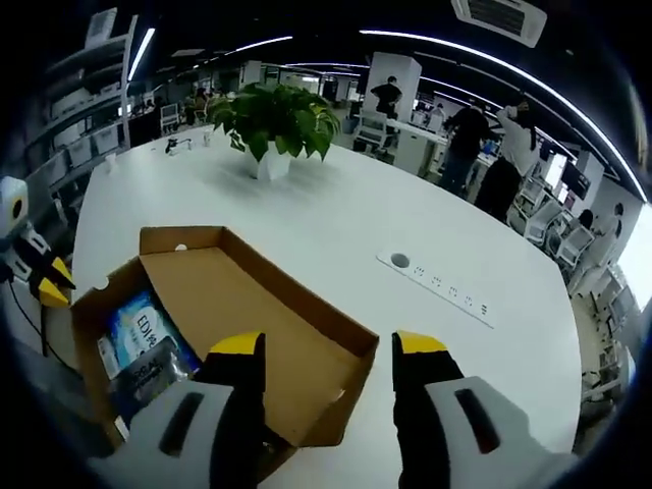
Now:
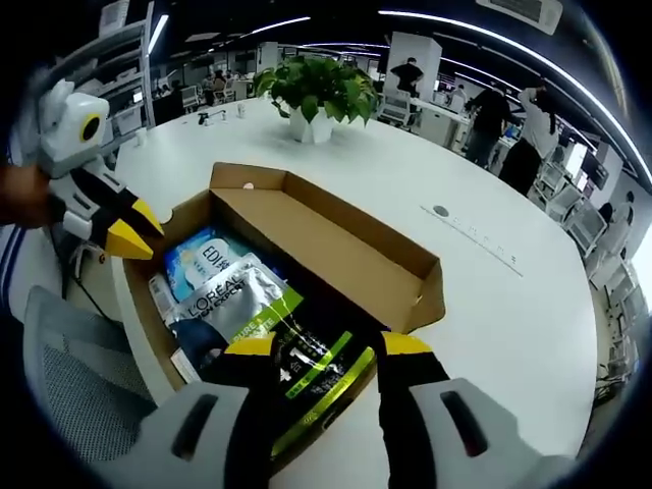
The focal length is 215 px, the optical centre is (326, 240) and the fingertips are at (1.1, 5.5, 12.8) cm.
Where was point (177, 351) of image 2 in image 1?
[118, 418]
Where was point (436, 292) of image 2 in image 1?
[358, 392]
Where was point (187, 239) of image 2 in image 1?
[128, 302]
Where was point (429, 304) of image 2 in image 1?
[343, 409]
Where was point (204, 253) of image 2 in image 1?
[138, 321]
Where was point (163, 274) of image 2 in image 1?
[108, 336]
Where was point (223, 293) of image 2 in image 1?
[147, 374]
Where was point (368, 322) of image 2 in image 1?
[265, 429]
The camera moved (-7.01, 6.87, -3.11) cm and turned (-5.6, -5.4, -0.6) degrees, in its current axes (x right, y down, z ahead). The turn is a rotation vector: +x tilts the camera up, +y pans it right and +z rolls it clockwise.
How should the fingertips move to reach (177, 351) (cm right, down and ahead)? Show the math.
In image 1: (118, 418)
Lens distortion: too large to triangulate
Estimated depth: about 13.6 cm
Right of the camera: about -13.1 cm
Down from the camera: about 9.8 cm
From the fingertips = (right, down, depth) - fingertips = (-13.1, 9.8, 13.6) - (1.1, 5.5, 12.8) = (-14.2, 4.3, 0.8) cm
Between the fingers? no
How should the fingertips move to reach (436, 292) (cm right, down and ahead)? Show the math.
In image 1: (358, 392)
Lens distortion: too large to triangulate
Estimated depth: about 18.0 cm
Right of the camera: about 10.4 cm
Down from the camera: about 4.9 cm
From the fingertips = (right, down, depth) - fingertips = (10.4, 4.9, 18.0) - (1.1, 5.5, 12.8) = (9.3, -0.6, 5.2) cm
Between the fingers? no
